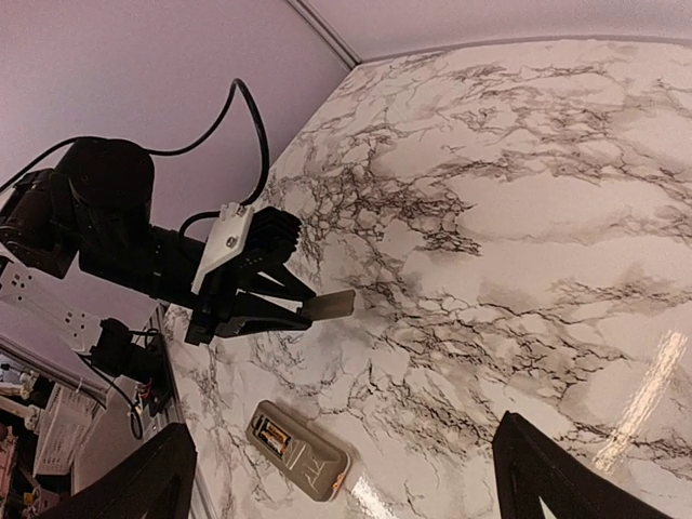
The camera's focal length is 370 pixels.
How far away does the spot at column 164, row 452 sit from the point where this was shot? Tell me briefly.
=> Roughly 7.6 centimeters.
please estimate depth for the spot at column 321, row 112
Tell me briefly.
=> Roughly 73.2 centimeters.
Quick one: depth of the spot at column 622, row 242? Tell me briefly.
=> Roughly 21.6 centimeters.
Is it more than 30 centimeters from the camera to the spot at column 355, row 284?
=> Yes
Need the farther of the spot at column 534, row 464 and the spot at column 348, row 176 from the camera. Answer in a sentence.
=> That's the spot at column 348, row 176.
